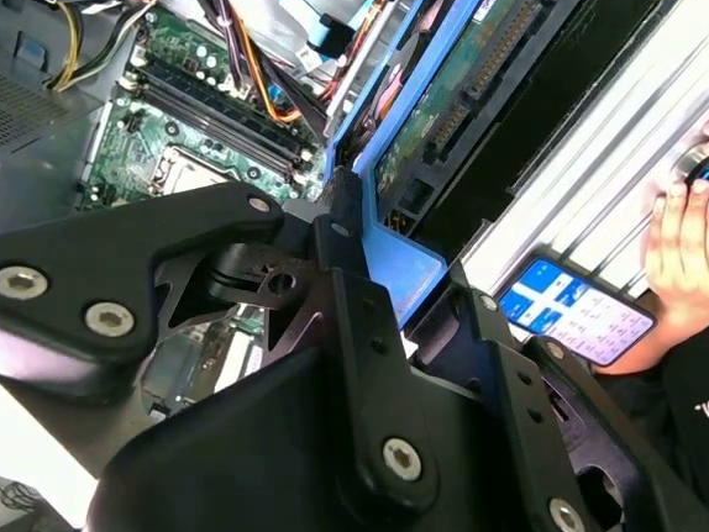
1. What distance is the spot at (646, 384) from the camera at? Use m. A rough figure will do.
About 0.58 m from the camera.
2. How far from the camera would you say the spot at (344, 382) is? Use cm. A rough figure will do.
Close to 7 cm.
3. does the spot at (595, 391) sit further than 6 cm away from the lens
Yes
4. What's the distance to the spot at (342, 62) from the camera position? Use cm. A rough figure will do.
Depth: 31 cm.
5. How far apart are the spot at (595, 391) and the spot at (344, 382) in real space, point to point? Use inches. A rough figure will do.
It comes to 3 in.
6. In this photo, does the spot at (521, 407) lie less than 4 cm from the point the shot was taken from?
No
